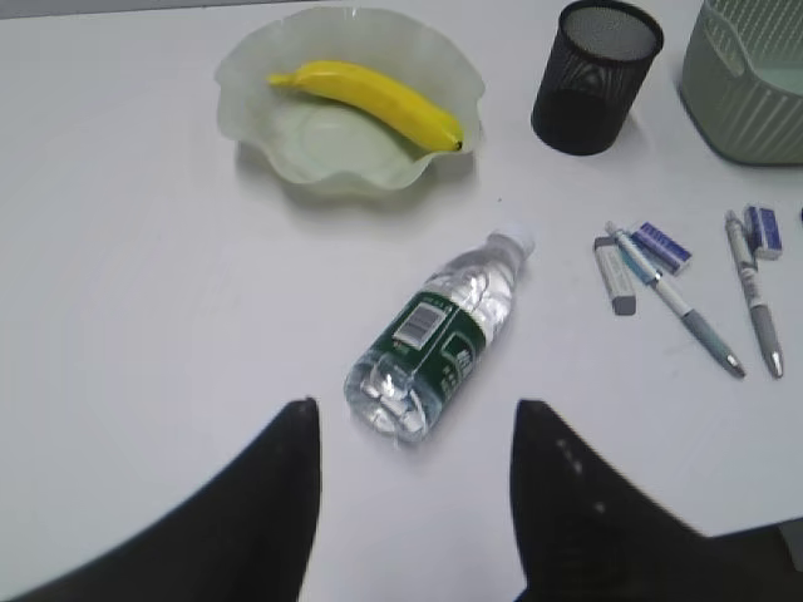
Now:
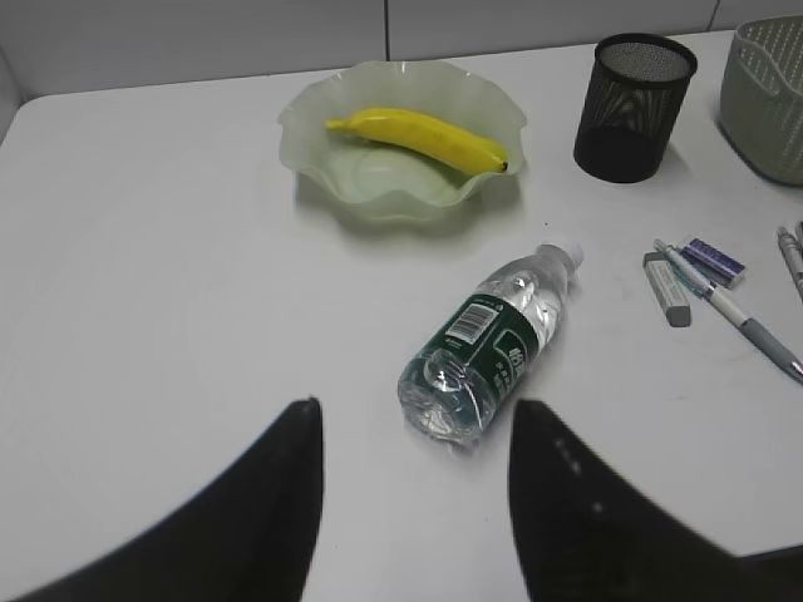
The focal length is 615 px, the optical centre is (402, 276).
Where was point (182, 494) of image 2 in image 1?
[120, 498]
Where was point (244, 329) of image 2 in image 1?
[182, 315]
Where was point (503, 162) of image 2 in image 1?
[458, 141]
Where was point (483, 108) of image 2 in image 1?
[440, 68]
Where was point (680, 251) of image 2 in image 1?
[630, 236]
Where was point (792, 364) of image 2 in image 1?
[727, 357]
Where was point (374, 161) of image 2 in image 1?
[322, 121]
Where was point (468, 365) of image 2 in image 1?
[415, 372]
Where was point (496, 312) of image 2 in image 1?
[444, 315]
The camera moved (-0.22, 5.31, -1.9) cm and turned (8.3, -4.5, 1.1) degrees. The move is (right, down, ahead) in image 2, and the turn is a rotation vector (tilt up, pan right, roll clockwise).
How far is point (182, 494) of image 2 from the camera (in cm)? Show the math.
Match in image 1: (120, 498)
Lens distortion: small
Corrected for the turn = (120, 498) rotated by (-8.3, 4.5, -1.1) degrees = (166, 601)
Shift in y = 601 − 494 = 107 px
Pixels from centre = 601 − 276 = 325 px
Depth = (focal length × move down − pixels from centre × move ahead) ÷ shift = (615 × 5.31 − 325 × (-1.9)) ÷ 107 = (3265.65 − (-617.5)) ÷ 107 = 3883.15 ÷ 107 = 36.3 cm
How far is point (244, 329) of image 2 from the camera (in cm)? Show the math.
Match in image 1: (182, 315)
Lens distortion: small
Corrected for the turn = (182, 315) rotated by (-8.3, 4.5, -1.1) degrees = (233, 408)
Shift in y = 408 − 329 = 79 px
Pixels from centre = 408 − 276 = 132 px
Depth = (focal length × move down − pixels from centre × move ahead) ÷ shift = (615 × 5.31 − 132 × (-1.9)) ÷ 79 = (3265.65 − (-250.8)) ÷ 79 = 3516.45 ÷ 79 = 44.5 cm
